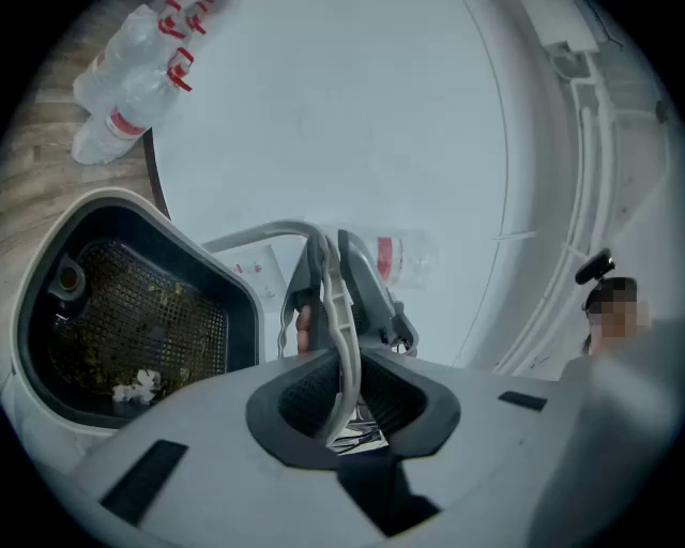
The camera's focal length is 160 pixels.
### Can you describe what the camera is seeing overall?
A grey gripper reaches over a white surface, with a clear plastic bottle lying near its jaws. A dark bin with scraps inside is on the left, and large clear bottles with red handles stand on a wooden floor at the upper left. A person with a blurred face is at the right.

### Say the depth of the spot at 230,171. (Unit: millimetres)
approximately 544mm

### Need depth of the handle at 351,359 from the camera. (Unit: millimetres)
approximately 99mm

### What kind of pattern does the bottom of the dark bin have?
Grid

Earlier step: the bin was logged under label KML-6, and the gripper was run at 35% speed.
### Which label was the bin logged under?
Label KML-6

